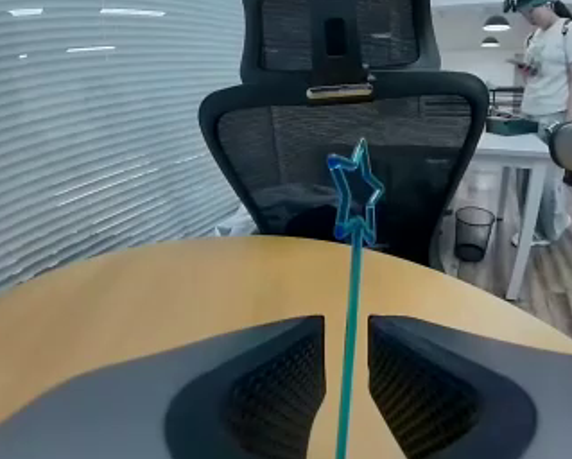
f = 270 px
* **person (x, y):** (x=553, y=83)
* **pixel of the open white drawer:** open white drawer not found
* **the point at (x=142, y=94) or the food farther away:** not in the image
* **the black office chair @ (x=339, y=129) distance to camera:** 43 centimetres
